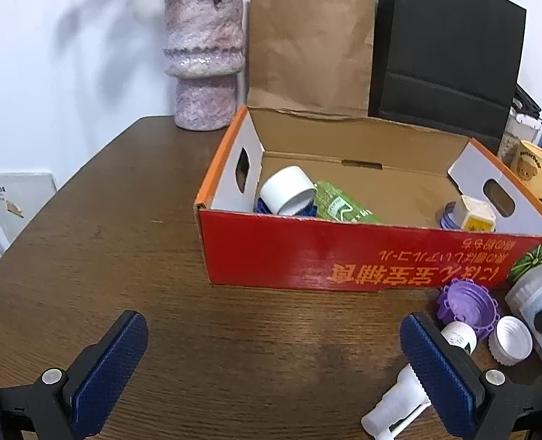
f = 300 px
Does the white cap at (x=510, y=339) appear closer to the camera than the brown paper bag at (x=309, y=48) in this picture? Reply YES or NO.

YES.

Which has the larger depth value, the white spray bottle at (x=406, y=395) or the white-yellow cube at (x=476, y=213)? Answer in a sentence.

Of the white spray bottle at (x=406, y=395) and the white-yellow cube at (x=476, y=213), the one sitting further away is the white-yellow cube.

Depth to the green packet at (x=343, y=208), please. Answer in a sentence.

Along the camera's viewing axis, the green packet at (x=343, y=208) is 25.5 centimeters out.

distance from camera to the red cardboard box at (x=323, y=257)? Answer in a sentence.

The depth of the red cardboard box at (x=323, y=257) is 19.2 centimeters.

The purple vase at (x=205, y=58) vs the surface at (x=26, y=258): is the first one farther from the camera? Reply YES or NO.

YES.

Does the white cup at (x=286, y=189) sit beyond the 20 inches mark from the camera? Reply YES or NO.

NO.

